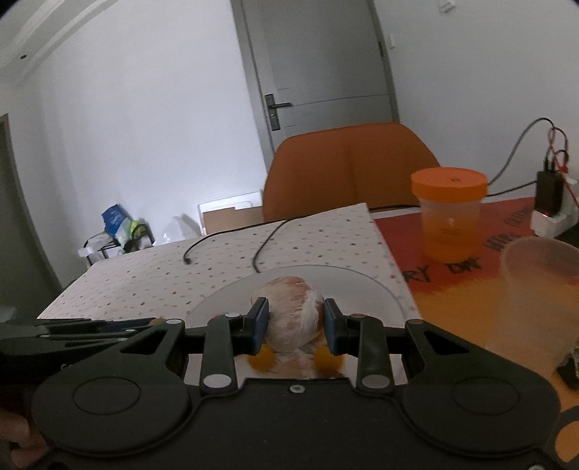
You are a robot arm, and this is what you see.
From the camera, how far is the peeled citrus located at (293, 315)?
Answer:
12.5 cm
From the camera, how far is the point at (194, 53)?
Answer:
135.1 cm
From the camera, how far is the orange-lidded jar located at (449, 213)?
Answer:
28.1 cm
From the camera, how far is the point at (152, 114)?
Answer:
151.1 cm
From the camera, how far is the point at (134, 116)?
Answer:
150.7 cm
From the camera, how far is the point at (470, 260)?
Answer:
30.6 cm
